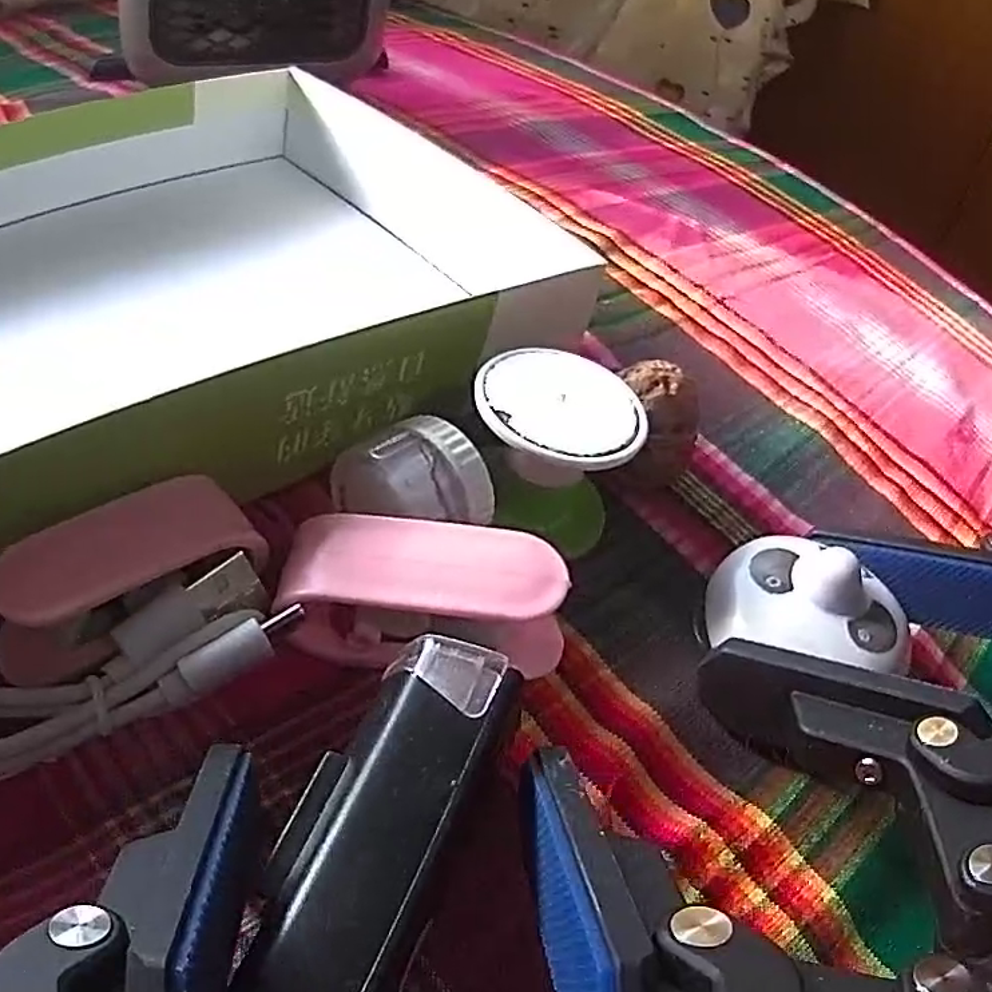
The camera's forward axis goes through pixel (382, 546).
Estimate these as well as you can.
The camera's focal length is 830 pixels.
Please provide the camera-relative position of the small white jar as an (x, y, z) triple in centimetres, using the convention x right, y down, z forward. [0.4, -1.5, 14.2]
